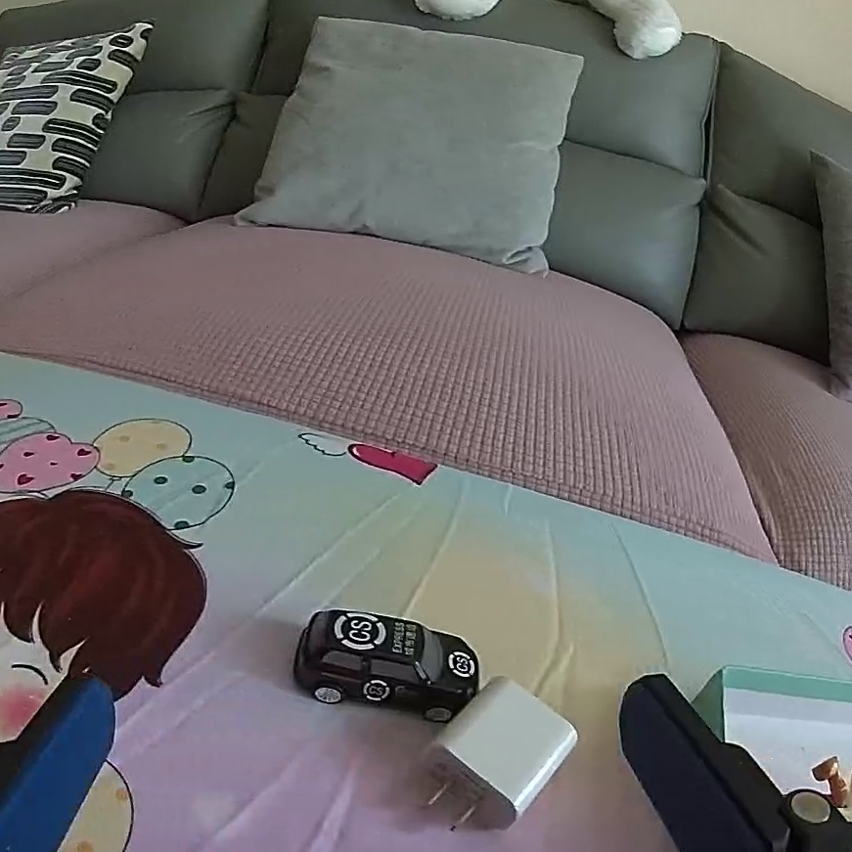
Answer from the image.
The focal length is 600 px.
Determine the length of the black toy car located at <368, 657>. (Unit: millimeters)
It's about 72 millimeters long.
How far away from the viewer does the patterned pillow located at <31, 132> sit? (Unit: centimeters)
Around 73.2 centimeters.
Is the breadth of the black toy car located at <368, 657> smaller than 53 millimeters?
Yes.
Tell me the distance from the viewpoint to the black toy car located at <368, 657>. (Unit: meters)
That's 0.215 meters.
